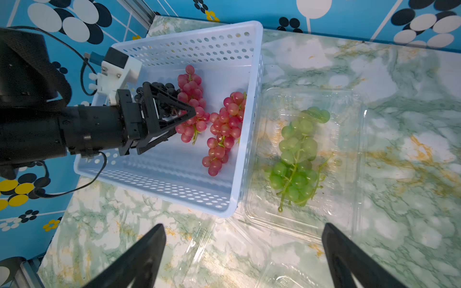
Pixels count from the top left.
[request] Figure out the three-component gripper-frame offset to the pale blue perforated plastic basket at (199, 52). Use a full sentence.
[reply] The end effector reaches the pale blue perforated plastic basket at (199, 52) with its fingertips after moving 0.079m left, 0.092m up and 0.283m forward.
